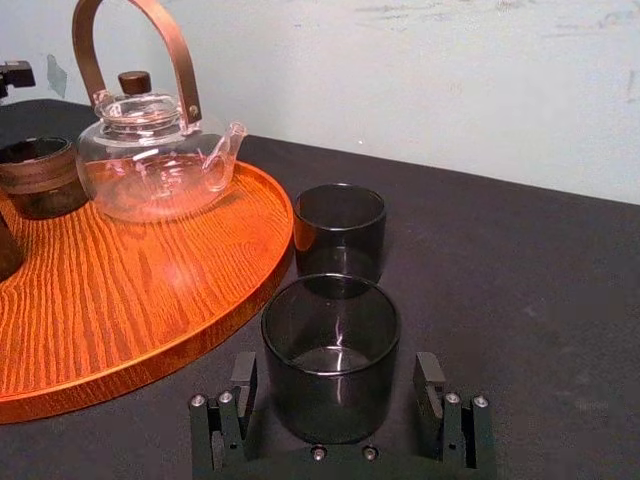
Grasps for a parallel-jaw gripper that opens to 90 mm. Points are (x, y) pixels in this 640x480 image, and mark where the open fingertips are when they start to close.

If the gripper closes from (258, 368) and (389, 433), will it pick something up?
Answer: No

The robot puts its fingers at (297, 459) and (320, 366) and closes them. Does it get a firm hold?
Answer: Yes

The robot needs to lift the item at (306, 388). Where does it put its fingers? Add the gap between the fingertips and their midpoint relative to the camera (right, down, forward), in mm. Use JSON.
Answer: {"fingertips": [[281, 434], [411, 382]], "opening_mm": 68, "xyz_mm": [13, 76, 186]}

